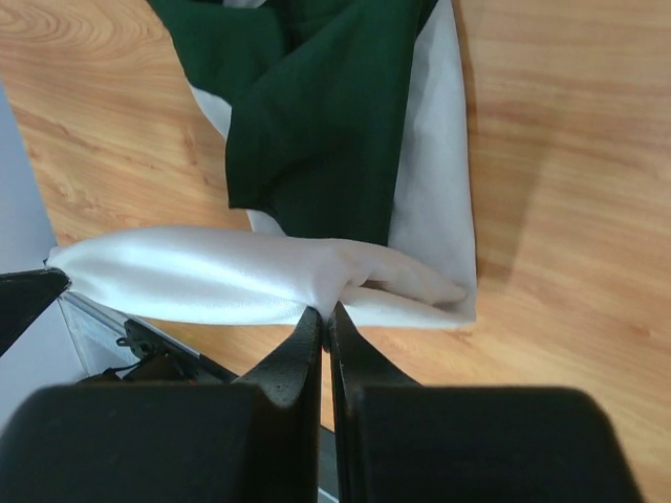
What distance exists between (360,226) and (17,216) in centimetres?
60.0

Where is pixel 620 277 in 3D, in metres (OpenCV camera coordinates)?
(0.166, 0.016, 0.231)

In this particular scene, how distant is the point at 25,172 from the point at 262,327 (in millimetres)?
451

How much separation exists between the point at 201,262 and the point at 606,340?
0.246 metres

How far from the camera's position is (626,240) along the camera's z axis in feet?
0.725

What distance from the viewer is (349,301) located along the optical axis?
15.5 cm

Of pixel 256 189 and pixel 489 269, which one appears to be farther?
pixel 256 189

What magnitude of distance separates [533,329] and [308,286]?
20.0 cm

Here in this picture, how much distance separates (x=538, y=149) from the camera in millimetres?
223

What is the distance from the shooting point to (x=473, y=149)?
0.794 feet

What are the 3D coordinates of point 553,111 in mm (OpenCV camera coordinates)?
(117, -73, 212)

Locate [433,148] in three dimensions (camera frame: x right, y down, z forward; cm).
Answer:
(6.1, -6.0, 24.2)

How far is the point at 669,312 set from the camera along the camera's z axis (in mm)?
226

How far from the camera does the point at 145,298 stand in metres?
0.203

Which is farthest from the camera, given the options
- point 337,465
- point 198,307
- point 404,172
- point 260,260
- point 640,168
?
point 404,172

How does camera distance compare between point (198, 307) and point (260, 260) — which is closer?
point (260, 260)

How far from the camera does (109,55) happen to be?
37.1 centimetres

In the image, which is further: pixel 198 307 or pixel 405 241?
pixel 405 241

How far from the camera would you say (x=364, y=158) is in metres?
0.261

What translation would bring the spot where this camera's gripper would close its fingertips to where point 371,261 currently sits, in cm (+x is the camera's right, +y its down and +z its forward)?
(1.8, -1.5, 2.4)

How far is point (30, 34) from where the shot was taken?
41.8 centimetres

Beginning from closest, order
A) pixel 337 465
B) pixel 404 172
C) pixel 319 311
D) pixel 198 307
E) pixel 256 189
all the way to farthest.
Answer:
pixel 337 465
pixel 319 311
pixel 198 307
pixel 404 172
pixel 256 189

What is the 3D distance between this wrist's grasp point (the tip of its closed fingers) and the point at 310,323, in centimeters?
3.8

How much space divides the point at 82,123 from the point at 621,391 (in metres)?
0.549

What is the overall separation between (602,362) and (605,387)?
21mm

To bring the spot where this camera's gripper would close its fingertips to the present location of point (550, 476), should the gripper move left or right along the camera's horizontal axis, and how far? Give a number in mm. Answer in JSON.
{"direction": "right", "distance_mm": 17}

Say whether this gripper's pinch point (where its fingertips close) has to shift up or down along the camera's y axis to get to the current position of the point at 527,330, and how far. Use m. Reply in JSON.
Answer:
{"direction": "down", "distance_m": 0.035}
